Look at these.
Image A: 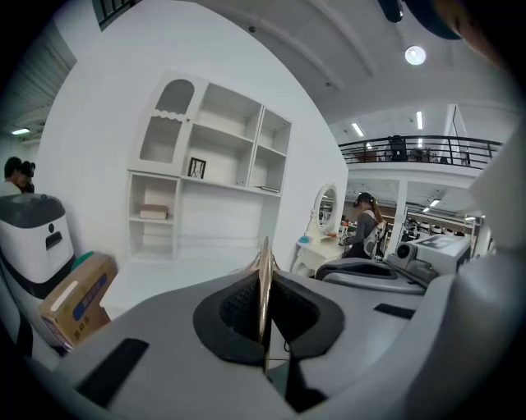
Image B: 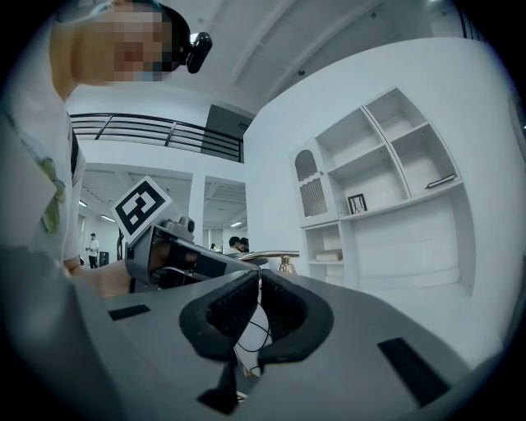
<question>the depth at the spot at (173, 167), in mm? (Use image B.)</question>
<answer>1704</answer>
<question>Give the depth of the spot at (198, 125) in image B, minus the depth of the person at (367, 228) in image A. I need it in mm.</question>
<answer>1215</answer>
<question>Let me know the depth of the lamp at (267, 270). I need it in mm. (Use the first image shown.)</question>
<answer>97</answer>
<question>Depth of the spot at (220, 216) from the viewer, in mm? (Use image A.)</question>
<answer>952</answer>
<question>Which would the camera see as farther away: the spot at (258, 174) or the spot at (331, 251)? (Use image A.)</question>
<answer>spot at (331, 251)</answer>
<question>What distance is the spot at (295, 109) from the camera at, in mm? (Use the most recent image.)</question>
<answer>1347</answer>
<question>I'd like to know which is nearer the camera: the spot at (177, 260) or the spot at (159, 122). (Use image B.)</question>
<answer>spot at (177, 260)</answer>
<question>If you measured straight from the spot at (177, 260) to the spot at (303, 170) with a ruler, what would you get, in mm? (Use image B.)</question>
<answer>955</answer>
